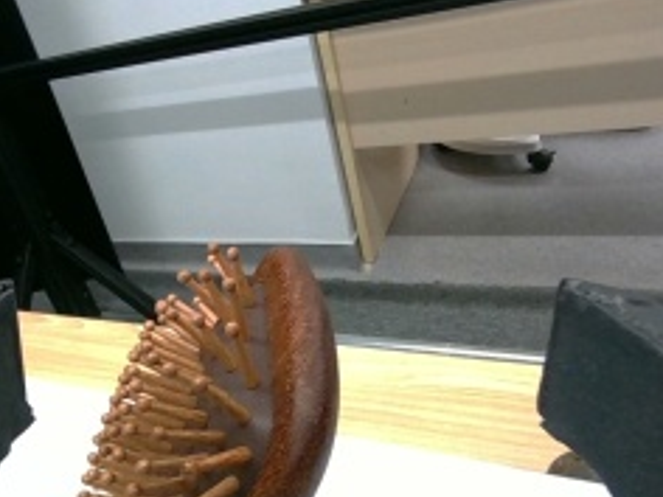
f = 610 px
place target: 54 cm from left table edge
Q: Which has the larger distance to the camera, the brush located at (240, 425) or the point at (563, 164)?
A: That's the point at (563, 164).
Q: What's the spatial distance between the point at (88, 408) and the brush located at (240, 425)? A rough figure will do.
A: They're about 35 centimeters apart.
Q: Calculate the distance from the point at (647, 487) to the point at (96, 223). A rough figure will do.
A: Roughly 153 centimeters in a straight line.
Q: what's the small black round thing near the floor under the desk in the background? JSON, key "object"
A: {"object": "caster wheel"}
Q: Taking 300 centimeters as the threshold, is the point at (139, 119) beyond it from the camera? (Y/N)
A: N
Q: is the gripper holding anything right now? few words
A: no, nothing gripped
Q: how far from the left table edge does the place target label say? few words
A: 54 cm
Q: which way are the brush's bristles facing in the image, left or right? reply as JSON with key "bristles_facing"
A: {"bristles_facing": "left"}
